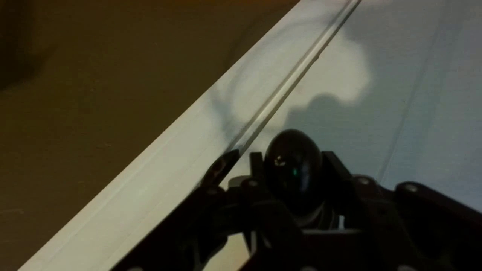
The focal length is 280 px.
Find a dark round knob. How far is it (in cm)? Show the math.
Location: (293, 156)
Edges: (290, 129), (296, 215)
Apparent size = √((296 − 290)² + (215 − 129)²) = 86 px
True size ≈ 5.0 cm
Depth = focal length × true size / apparent size = 280 × 5.0 / 86 = 16.3 cm
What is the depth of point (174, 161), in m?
0.24
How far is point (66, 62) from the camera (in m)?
0.33
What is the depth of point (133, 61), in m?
0.33
